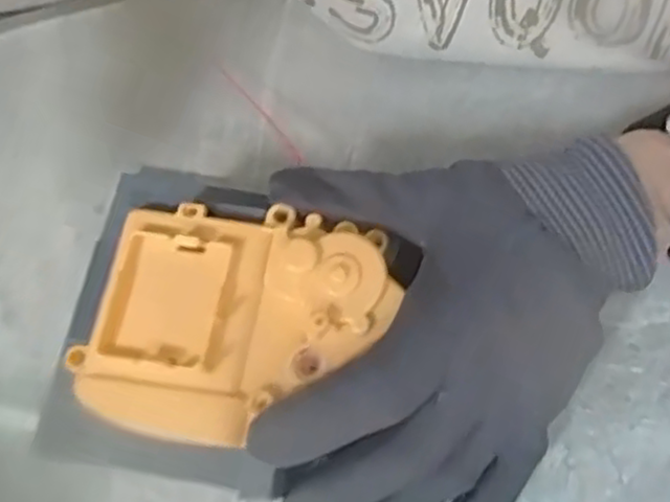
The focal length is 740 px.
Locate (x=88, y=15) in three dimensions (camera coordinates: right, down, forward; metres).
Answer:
(-0.108, -0.106, 0.342)

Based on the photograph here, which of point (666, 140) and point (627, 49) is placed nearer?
point (666, 140)

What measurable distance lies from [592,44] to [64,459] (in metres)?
0.257

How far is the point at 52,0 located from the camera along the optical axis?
34.8 centimetres

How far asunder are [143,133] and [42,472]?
0.136 meters

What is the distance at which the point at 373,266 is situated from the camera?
0.745 feet

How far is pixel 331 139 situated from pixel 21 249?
131 millimetres

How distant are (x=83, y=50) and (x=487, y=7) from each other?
178mm

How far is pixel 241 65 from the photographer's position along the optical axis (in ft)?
1.073

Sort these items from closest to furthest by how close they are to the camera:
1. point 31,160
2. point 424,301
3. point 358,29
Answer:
point 424,301, point 358,29, point 31,160

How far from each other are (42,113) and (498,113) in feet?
0.635

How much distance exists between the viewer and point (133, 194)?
30.8 centimetres

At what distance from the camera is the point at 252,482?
27.7cm

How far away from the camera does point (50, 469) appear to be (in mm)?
287

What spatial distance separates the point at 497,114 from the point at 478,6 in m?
0.046

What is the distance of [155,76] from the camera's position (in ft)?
1.088

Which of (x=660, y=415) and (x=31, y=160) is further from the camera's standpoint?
(x=31, y=160)

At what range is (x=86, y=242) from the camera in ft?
1.022

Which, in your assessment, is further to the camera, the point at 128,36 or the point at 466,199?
the point at 128,36

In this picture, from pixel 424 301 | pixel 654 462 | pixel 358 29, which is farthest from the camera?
pixel 358 29

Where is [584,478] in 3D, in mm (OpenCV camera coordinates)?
(91, 82, 260)

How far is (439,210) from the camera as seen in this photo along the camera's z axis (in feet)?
0.781

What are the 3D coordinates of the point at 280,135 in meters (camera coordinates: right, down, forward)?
(-0.022, -0.049, 0.315)
